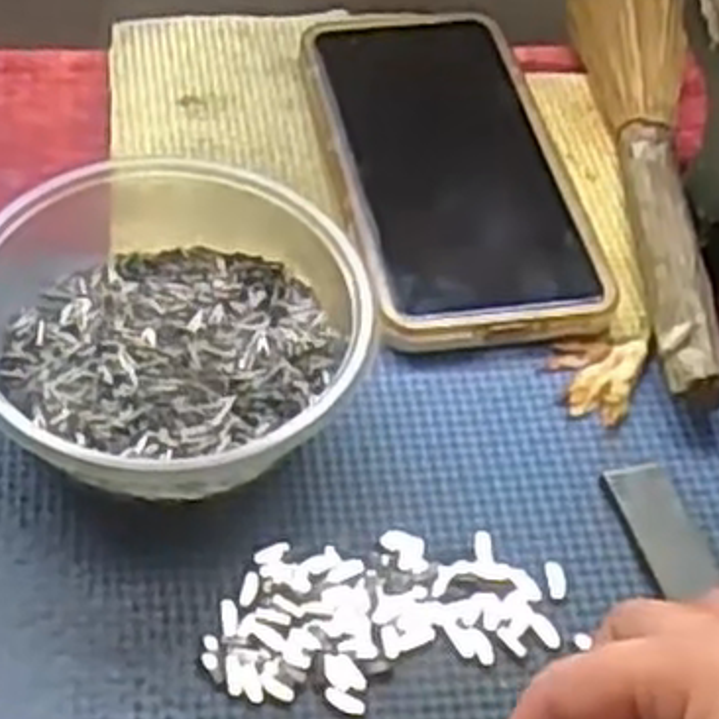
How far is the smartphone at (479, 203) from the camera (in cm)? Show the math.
Opposite edges: (401, 14), (512, 344)
True size across the line of sight ≈ 12.0 cm
Size in pixels = √((512 − 401)² + (344 − 14)²) = 348 px
Focal length ≈ 1330 px
Distance from the camera = focal length × true size / size in pixels = 1330 × 12.0 / 348 = 45.9 cm
